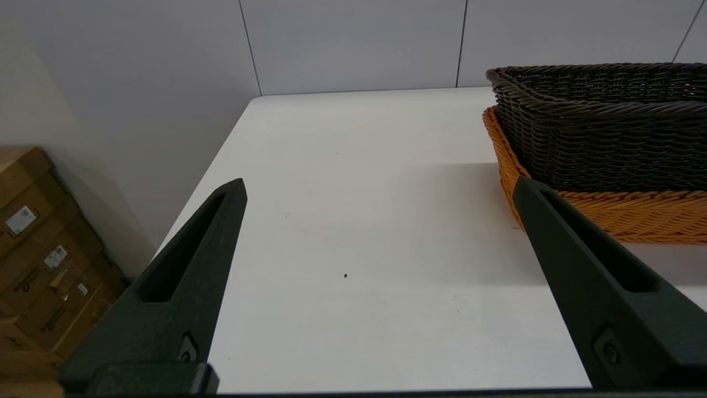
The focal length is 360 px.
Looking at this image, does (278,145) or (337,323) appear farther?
(278,145)

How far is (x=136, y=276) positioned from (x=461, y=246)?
123.6cm

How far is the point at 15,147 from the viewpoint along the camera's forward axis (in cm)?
87.5

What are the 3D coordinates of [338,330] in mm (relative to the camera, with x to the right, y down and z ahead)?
(-18, 113, 320)

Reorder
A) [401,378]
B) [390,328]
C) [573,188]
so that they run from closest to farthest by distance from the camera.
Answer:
[401,378]
[390,328]
[573,188]

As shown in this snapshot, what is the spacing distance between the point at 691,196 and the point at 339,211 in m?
0.340

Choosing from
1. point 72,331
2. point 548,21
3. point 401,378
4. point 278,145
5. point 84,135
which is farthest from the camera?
point 72,331

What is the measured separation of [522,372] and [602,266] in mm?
250

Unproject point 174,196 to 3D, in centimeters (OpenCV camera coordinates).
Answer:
(-48.3, -1.9, 93.0)

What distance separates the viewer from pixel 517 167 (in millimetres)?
359

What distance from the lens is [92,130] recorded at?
80.9 cm

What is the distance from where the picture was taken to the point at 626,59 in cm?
68.1

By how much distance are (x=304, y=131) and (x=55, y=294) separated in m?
0.896

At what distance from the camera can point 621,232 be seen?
0.360 meters

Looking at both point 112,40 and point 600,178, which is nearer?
point 600,178

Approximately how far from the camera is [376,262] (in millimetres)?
379

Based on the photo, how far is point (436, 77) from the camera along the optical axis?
70.9 centimetres

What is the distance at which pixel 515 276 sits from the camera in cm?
35.7

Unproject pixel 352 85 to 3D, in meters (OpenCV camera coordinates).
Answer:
(-0.014, -0.241, 0.723)

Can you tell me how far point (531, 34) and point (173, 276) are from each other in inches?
29.59

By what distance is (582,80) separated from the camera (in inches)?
17.25

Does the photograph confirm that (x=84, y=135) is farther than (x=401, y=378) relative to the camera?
Yes

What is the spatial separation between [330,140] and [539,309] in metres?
0.386
